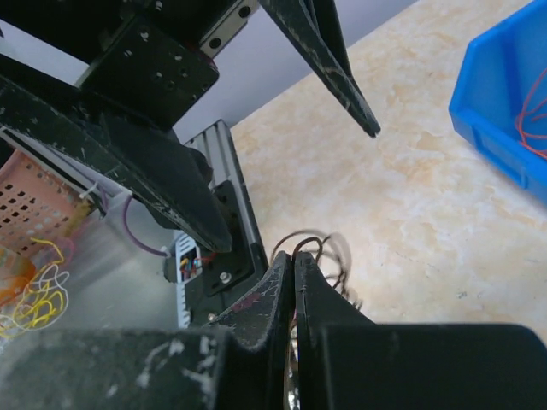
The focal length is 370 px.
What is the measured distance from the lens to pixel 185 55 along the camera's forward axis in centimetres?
16.9

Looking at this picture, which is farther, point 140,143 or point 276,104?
point 276,104

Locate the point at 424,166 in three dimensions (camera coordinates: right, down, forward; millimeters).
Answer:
(175, -44, 414)

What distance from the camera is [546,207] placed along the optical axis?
1.015 feet

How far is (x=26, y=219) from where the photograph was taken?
757 mm

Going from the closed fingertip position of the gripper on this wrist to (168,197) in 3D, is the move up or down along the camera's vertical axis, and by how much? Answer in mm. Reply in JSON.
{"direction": "up", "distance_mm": 24}

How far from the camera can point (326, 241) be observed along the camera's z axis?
428 millimetres

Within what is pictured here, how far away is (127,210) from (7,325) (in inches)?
10.93

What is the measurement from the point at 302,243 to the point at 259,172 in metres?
0.179

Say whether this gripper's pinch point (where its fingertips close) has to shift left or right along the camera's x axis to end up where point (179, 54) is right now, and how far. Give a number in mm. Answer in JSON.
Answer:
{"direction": "left", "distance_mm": 51}

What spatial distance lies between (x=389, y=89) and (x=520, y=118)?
0.206 m

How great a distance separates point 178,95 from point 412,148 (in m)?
0.337

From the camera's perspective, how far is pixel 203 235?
0.507 ft

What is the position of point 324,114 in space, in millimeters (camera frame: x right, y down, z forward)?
(82, -143, 583)

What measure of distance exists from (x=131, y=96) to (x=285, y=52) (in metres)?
0.588

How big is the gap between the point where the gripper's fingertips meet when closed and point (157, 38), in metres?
0.108

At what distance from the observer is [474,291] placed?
0.303 metres

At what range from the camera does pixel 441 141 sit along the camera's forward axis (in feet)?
1.383

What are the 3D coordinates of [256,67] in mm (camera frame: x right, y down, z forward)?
(-30, -263, 714)

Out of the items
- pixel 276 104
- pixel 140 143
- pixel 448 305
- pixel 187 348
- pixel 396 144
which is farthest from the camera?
pixel 276 104

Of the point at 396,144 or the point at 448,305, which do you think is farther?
the point at 396,144

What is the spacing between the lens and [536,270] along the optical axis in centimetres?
28.5

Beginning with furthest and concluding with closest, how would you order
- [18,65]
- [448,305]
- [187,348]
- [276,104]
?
[276,104] > [448,305] > [18,65] > [187,348]

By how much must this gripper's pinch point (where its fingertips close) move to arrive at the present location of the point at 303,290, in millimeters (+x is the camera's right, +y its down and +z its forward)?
(-1, 2, -49)

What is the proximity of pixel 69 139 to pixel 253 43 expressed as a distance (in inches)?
23.87

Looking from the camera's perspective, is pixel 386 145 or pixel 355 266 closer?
pixel 355 266

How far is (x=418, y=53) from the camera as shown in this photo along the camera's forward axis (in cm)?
54.8
